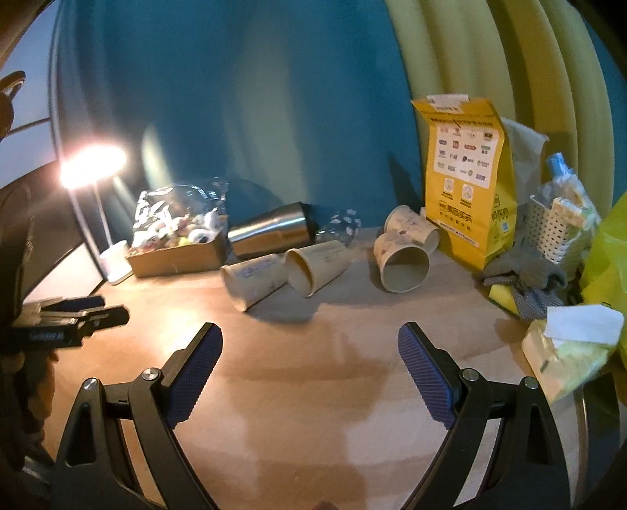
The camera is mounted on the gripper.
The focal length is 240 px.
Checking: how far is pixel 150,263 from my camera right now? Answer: 17.8 in.
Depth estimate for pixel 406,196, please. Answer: 19.3 in.
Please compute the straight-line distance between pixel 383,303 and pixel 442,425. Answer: 7.3 in.
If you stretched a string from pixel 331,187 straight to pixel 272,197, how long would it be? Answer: 5.2 in.
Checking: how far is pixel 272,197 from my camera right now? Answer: 20.3 in.
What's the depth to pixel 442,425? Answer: 6.2 in.
